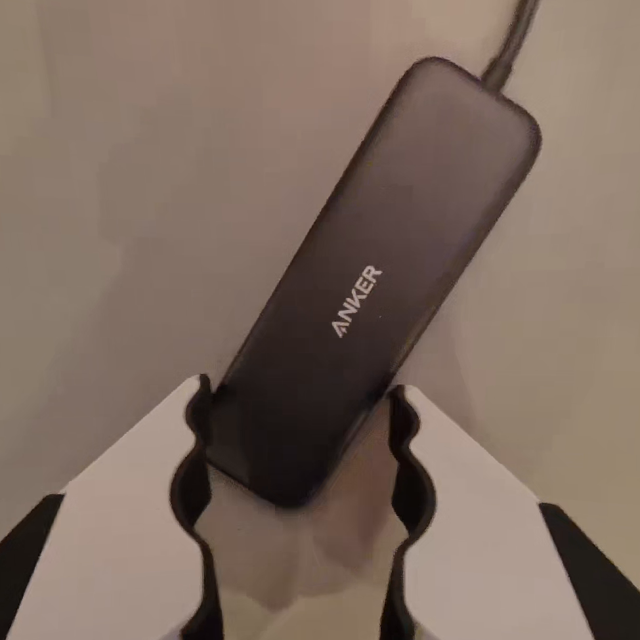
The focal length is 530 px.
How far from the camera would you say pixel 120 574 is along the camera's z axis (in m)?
0.07

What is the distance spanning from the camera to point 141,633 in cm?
6.0

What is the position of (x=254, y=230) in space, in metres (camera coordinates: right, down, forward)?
(-0.019, -0.023, 0.158)

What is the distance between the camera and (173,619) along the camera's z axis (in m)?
0.06

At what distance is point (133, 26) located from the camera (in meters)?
0.16

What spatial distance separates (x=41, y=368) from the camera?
0.521 feet

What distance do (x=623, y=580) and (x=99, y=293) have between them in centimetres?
14.7

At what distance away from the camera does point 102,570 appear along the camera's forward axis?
2.77 inches

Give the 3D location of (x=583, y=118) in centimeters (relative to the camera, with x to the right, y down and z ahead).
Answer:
(6.8, -4.9, 15.6)

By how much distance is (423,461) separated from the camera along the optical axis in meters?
0.10

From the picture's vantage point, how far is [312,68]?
0.16 meters

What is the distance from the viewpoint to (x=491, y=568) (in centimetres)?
7.3

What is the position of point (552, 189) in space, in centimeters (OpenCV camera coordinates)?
(6.1, -3.2, 15.5)
